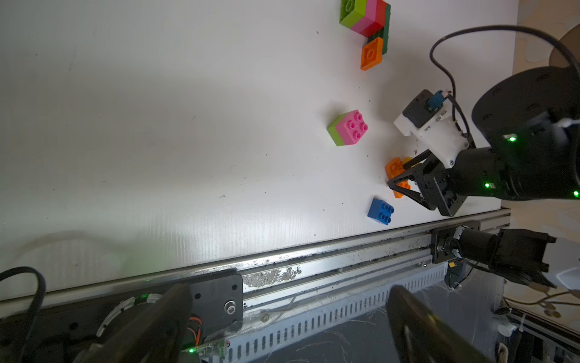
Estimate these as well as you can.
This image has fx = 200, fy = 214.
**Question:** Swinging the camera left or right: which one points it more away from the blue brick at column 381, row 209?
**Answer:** left

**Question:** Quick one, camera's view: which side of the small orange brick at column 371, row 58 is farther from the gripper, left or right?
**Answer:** right

